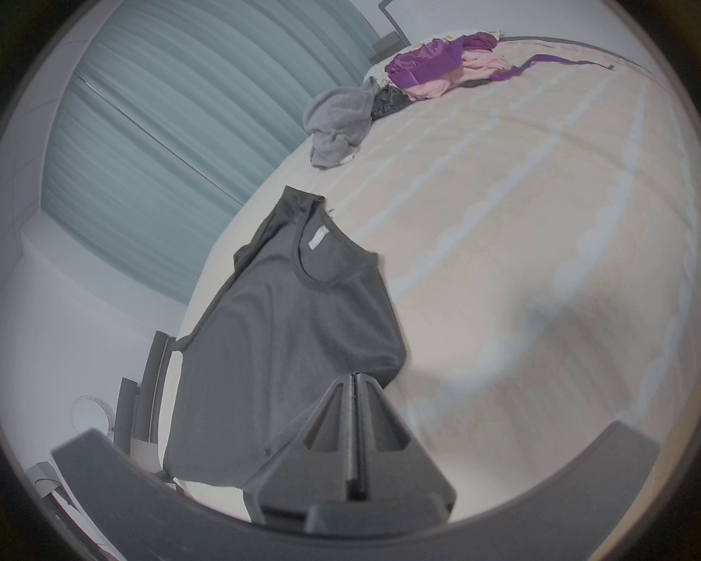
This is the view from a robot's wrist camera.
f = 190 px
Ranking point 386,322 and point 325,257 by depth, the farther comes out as point 325,257.
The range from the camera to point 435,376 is 9 centimetres.
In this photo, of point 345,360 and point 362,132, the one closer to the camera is point 345,360.
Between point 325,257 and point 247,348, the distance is 15 centimetres.
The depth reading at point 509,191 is 11 centimetres.
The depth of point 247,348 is 22 centimetres.
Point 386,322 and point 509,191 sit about 13 centimetres from each other.
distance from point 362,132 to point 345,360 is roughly 43 centimetres
